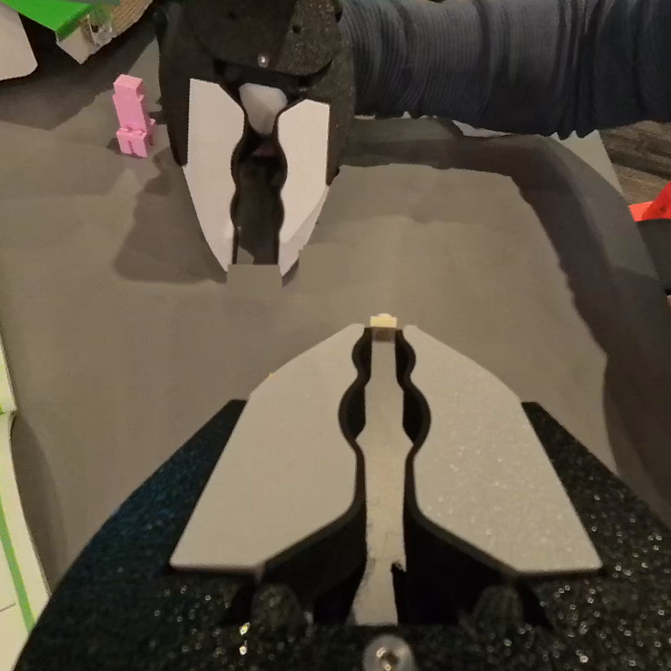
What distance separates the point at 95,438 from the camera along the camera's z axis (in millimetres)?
192

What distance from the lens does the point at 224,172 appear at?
23.5 cm

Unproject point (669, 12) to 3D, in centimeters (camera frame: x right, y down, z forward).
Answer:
(21.4, -20.4, 26.6)

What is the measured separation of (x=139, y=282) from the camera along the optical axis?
24.5cm

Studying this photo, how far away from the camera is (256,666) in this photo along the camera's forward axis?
4.8cm

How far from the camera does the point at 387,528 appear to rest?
18.1 centimetres

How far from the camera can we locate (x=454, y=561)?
65 mm

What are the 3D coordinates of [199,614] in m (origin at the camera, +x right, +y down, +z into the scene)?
(-0.018, 0.037, 0.058)

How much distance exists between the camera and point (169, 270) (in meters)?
0.25

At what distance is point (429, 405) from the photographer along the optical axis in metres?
0.09

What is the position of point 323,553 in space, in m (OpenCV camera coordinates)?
(-0.001, 0.035, 0.067)

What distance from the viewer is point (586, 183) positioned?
386 millimetres
